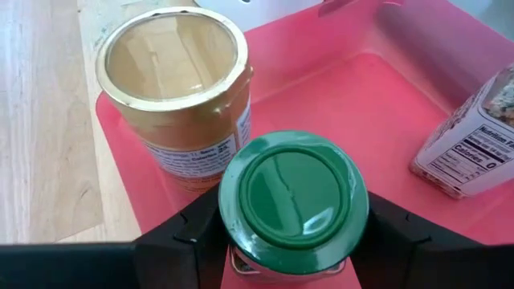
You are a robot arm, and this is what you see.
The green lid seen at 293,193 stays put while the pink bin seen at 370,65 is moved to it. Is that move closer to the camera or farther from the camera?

closer

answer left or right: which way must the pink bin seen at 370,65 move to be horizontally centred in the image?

left

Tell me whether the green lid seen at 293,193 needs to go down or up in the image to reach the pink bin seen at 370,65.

up

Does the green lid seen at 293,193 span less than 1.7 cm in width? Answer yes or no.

no

